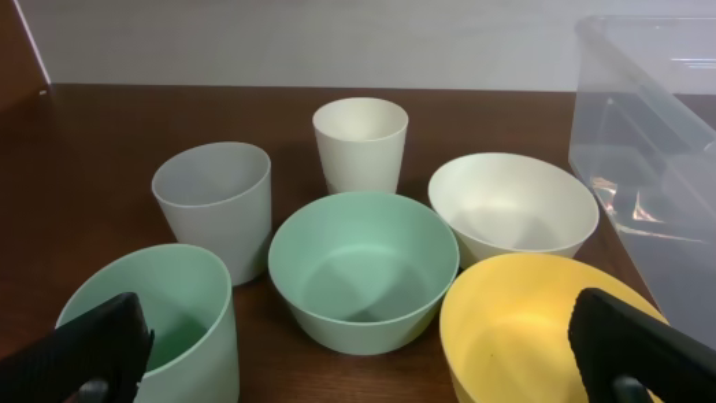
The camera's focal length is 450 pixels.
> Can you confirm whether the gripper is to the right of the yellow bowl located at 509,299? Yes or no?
No
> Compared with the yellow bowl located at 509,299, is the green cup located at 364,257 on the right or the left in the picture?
Left
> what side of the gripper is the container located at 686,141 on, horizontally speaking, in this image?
Right
